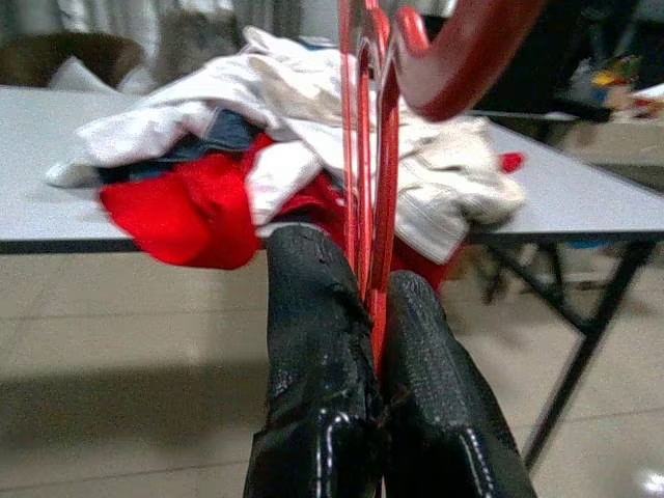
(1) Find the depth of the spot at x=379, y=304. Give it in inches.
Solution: It's roughly 3.0 inches from the lens.
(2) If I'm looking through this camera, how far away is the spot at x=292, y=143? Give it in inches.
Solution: Maybe 18.3 inches.
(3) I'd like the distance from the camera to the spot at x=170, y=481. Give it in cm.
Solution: Depth: 88.8 centimeters.
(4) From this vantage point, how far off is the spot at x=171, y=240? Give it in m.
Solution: Roughly 0.381 meters.
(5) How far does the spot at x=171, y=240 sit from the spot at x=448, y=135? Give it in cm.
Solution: Looks like 35.9 centimeters.
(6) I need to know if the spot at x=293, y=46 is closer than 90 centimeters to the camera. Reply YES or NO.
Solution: YES
